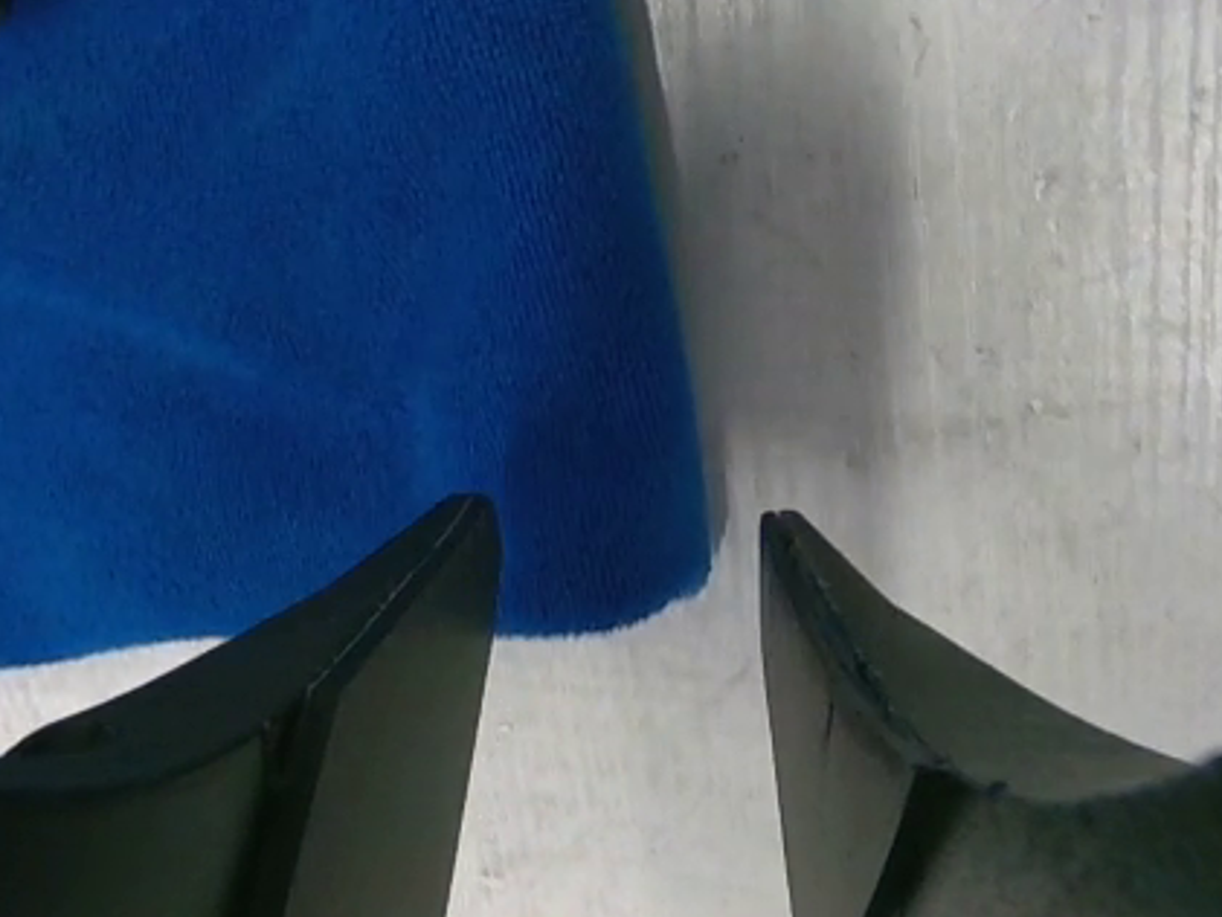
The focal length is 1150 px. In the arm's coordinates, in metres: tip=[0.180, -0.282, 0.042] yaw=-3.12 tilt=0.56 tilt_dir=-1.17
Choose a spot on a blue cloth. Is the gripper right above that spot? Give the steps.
Blue cloth: pixel (140, 300)
Where the gripper would land: (661, 465)
Gap right in the picture ≈ -0.083 m
Gap up in the picture ≈ 0.020 m
Picture right, in the arm's axes = (cos(yaw), sin(yaw)) = (cos(-3.12), sin(-3.12)) = (-1.000, -0.022)
Picture up, in the arm's axes = (-sin(yaw), cos(yaw)) = (0.022, -1.000)
Move = gap right · picture right + gap up · picture up = -0.083 · (-1.000, -0.022) + 0.020 · (0.022, -1.000) = (0.083, -0.018) m
New position = tip + move = (0.180, -0.282) + (0.083, -0.018) = (0.263, -0.300) m
Distance to move = √(0.083² + (-0.018)²) = 0.085 m
Lined up (within 0.02 m)? 0.085 ≥ 0.02, so no
